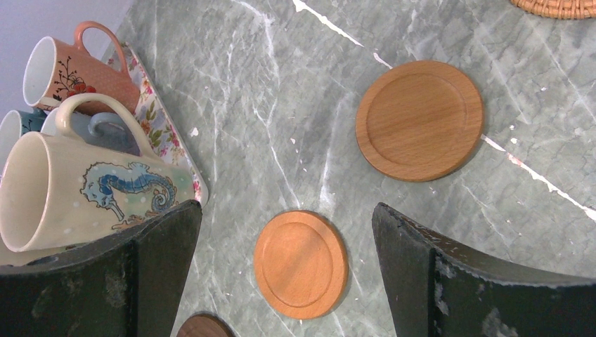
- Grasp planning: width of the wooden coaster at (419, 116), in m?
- 0.088 m
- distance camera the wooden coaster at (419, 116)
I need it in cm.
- 22.1 cm
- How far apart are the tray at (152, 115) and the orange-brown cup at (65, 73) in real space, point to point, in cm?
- 9.9 cm
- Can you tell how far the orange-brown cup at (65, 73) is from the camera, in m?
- 0.325 m
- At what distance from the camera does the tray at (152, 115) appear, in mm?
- 393 mm
